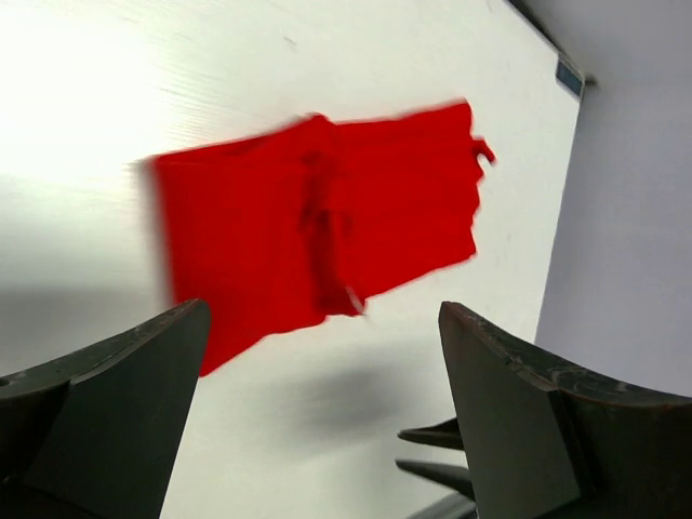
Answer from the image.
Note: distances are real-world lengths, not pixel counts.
The segment joining the spot at pixel (109, 306) and the spot at pixel (151, 284) has a length of 1.2 inches.
The segment joining the spot at pixel (142, 366) and the spot at pixel (584, 154) has a length of 34.8 inches.
The segment joining the spot at pixel (415, 237) and the spot at pixel (302, 349) has a length of 7.1 inches.
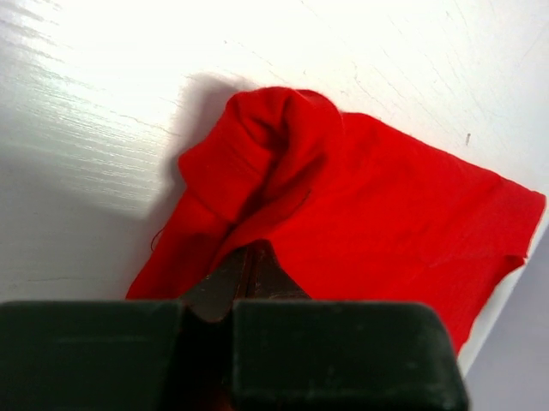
The segment joining the spot at pixel (15, 151) and the spot at pixel (381, 50) has a length of 6.0 inches.
The segment joining the spot at pixel (202, 129) and the spot at pixel (538, 229) has a length of 28.4 inches.
The segment joining the spot at pixel (444, 68) and the spot at pixel (473, 294) has a length of 14.3 inches.
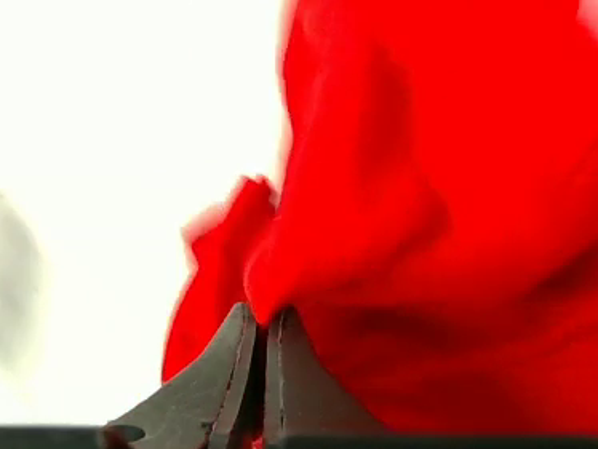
The segment joining the spot at pixel (179, 429) and the spot at pixel (2, 43) has a length of 19.7 inches.
The segment joining the spot at pixel (90, 56) and the spot at pixel (477, 349) has a length of 12.8 inches.
The segment joining the spot at pixel (443, 13) and the spot at pixel (119, 206) has a length of 9.6 inches.
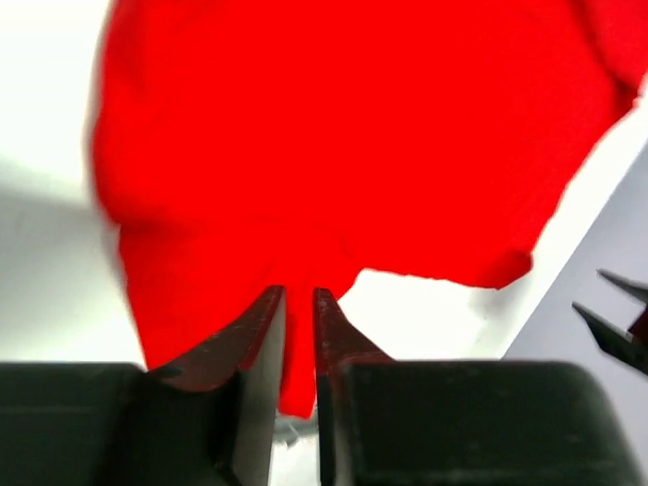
The segment joining the spot at pixel (224, 118) and the spot at pixel (168, 24) has a length of 1.9 inches.
The segment joining the spot at pixel (178, 276) and the spot at pixel (359, 94) has a length of 5.7 inches.
The segment joining the spot at pixel (21, 184) and the spot at pixel (233, 207) has a length of 3.9 inches.
